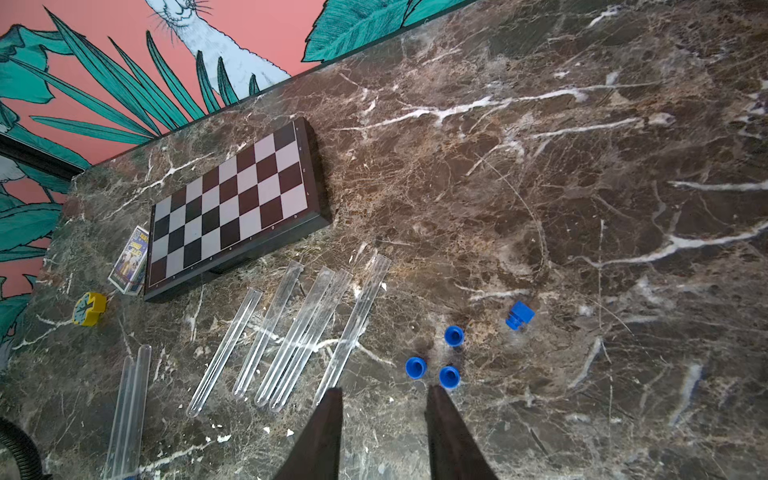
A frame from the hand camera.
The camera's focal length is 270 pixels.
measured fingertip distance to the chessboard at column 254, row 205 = 11.9 inches.
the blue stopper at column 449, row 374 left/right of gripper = Right.
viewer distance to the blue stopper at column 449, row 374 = 8.8 inches.
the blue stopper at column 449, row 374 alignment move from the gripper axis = Right by 2.2 inches, down by 4.0 inches.
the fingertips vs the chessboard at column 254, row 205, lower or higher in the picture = Lower.
